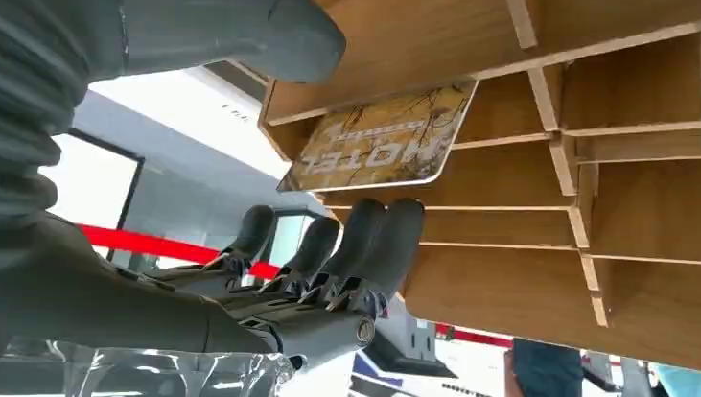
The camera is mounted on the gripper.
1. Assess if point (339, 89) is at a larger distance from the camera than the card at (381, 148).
Yes.
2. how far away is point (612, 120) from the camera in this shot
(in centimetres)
11.0 cm.
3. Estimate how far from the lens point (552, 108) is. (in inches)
4.4 in.
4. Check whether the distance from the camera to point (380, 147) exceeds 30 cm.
No.
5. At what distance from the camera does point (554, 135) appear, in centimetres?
11.9 cm.
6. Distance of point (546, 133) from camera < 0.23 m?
Yes.
